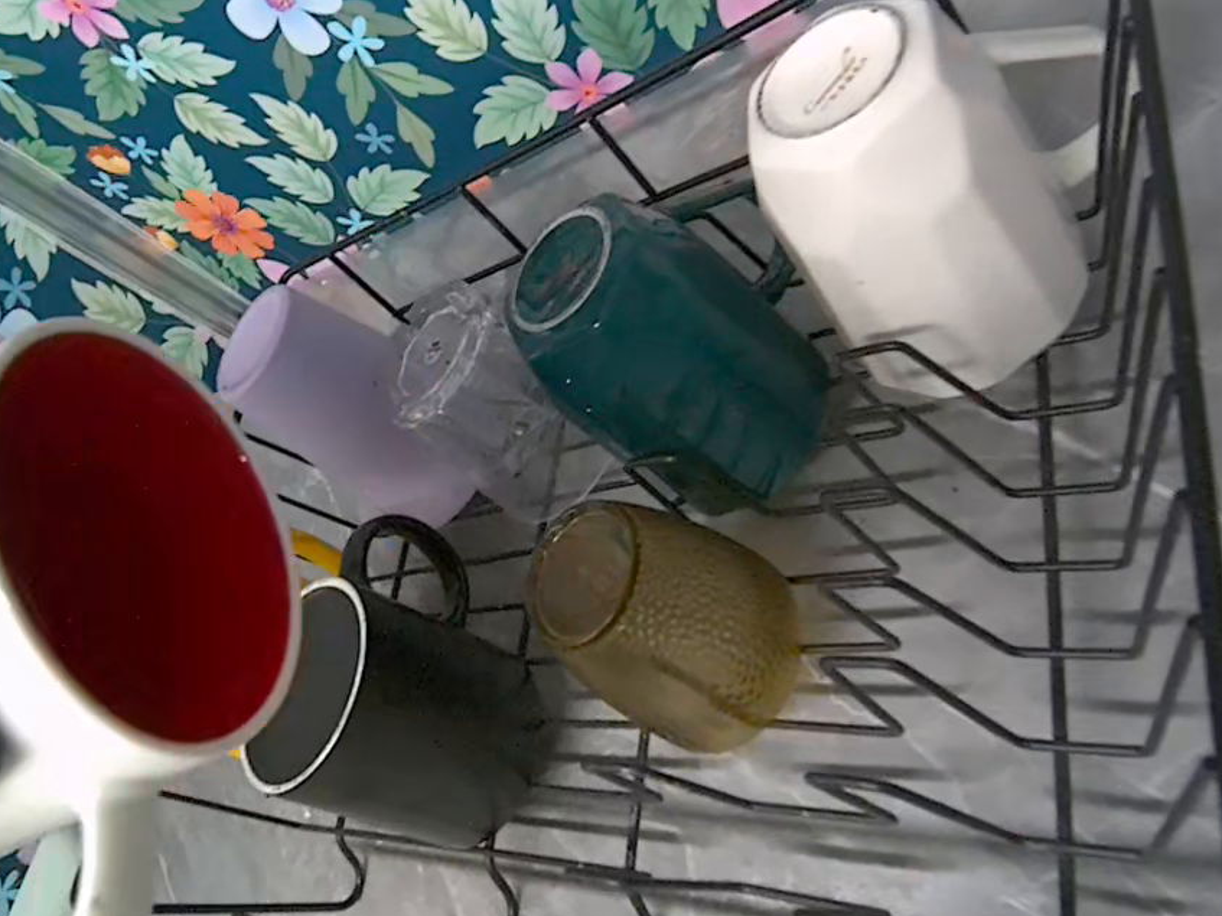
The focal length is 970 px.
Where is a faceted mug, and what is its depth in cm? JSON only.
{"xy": [911, 196], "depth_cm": 27.6}
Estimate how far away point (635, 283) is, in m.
0.32
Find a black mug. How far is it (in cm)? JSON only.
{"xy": [403, 704], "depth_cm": 36.2}
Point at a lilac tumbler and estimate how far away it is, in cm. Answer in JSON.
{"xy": [341, 406], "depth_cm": 46.9}
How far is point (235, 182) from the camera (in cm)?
80.3
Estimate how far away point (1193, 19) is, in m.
0.37
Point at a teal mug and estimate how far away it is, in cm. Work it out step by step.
Location: (670, 362)
Edges: (594, 199), (764, 502)
Span in the image = √((764 - 594)² + (502 - 199)²) = 347 px
Real span ≈ 12.5 cm
Depth = focal length · real span / span in the image = 970 · 12.5 / 347 = 34.9 cm
